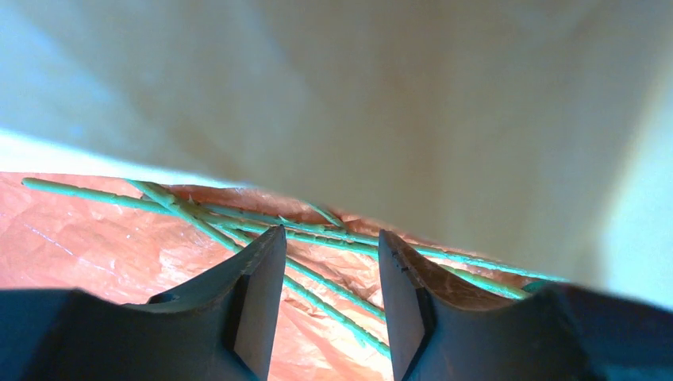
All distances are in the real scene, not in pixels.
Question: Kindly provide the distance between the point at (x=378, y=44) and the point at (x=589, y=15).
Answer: 0.071m.

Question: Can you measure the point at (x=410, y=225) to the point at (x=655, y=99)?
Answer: 0.107m.

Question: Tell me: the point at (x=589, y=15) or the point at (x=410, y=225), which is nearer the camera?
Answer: The point at (x=589, y=15).

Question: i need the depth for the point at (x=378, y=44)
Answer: 0.128m.

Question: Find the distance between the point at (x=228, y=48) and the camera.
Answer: 0.133m.

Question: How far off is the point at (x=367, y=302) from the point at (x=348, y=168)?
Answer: 0.089m.

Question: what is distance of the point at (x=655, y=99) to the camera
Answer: 0.128m.

